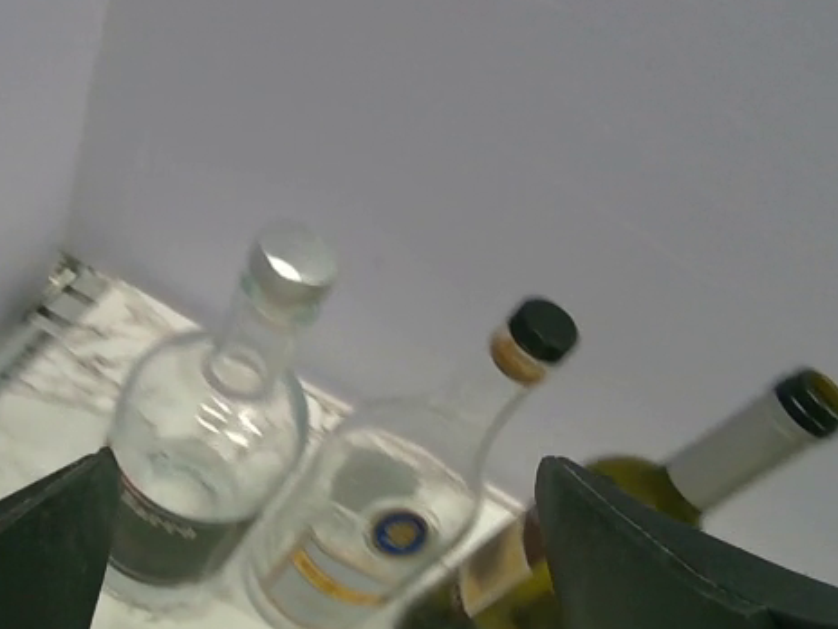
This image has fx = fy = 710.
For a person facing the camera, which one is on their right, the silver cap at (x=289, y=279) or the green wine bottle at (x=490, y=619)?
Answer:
the silver cap
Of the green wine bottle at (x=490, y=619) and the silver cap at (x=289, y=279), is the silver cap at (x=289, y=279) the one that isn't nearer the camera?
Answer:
no
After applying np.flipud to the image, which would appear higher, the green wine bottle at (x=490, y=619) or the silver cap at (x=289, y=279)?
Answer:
the green wine bottle
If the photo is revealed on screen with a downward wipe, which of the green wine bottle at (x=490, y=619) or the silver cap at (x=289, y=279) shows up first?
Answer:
the silver cap
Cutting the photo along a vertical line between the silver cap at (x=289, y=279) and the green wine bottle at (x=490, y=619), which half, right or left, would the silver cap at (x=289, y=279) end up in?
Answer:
left
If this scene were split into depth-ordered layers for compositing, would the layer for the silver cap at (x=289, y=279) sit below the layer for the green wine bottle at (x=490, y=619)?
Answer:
no
